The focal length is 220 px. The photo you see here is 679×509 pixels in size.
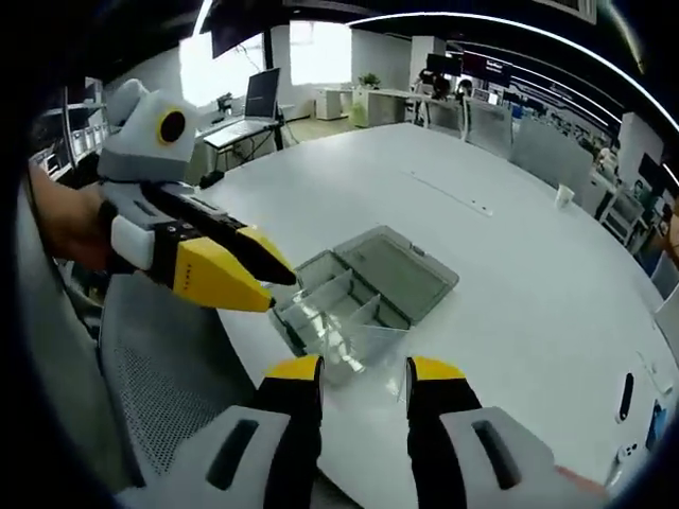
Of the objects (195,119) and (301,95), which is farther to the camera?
(301,95)

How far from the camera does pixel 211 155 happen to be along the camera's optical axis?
1711 mm

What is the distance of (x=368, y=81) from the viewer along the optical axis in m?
3.24

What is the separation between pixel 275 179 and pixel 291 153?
22.6 centimetres

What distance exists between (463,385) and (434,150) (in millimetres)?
912

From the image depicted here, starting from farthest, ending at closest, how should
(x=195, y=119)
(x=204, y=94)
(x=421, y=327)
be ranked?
1. (x=204, y=94)
2. (x=421, y=327)
3. (x=195, y=119)

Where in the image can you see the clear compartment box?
(366,293)

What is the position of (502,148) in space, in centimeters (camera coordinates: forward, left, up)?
(123.8, -107.2, 79.7)

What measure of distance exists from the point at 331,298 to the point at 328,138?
0.81 metres

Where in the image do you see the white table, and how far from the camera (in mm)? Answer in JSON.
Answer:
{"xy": [510, 264], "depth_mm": 365}

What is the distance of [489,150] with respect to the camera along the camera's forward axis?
1.37 meters

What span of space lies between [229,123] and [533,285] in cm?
250.9

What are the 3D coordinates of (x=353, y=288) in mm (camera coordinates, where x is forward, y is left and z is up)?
(318, 3, -45)

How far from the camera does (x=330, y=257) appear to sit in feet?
1.08

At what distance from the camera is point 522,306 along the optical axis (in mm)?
297

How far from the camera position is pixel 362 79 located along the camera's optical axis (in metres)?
3.23

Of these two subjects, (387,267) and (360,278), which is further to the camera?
(387,267)

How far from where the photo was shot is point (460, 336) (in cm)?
27.3

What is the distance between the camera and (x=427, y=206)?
0.49 metres

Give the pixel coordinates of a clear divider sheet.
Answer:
(317,308)
